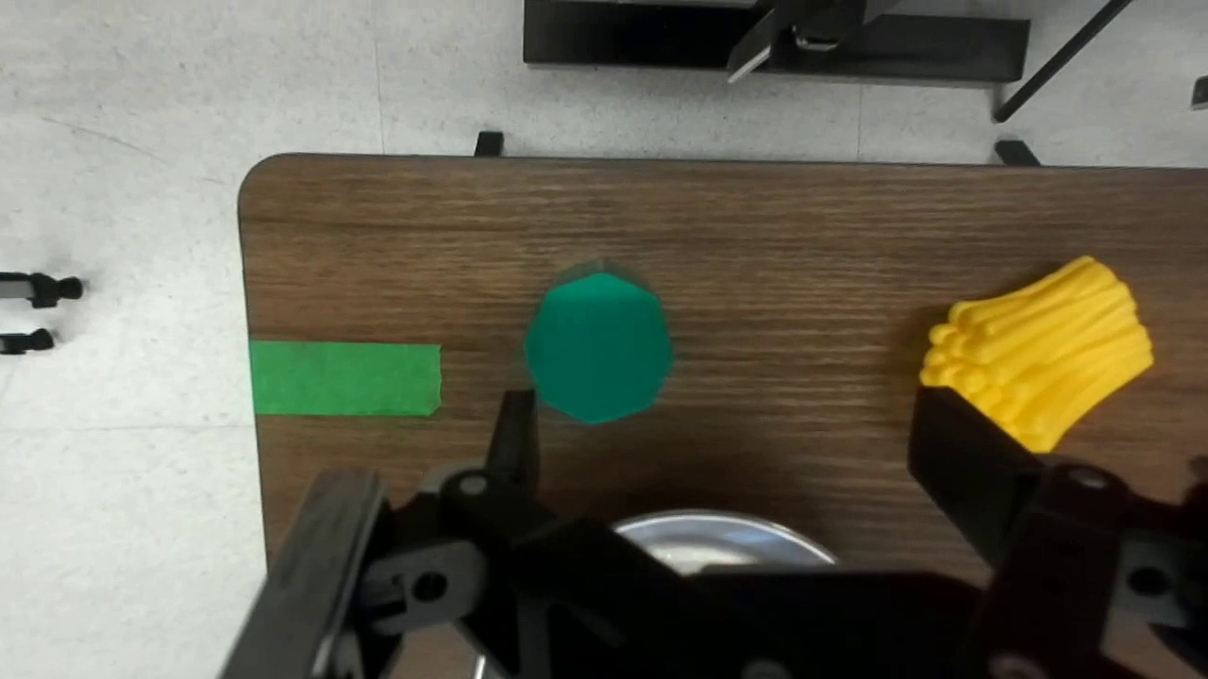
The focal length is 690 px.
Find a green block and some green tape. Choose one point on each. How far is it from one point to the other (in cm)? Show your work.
Green block: pixel (600, 348), depth ≈ 17.2 cm
Green tape: pixel (344, 377), depth ≈ 22.4 cm
Gap in the image plane ≈ 8.3 cm
Depth gap = 22.4 − 17.2 = 5.2 cm
Straight-line distance = √(gap in the image plane² + depth gap²) = √(8.3² + 5.2²) = 9.8 cm
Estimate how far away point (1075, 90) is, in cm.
82.1
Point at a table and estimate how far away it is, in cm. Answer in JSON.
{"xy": [774, 216], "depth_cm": 21.4}
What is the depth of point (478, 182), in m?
0.212
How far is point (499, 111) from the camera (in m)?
0.860
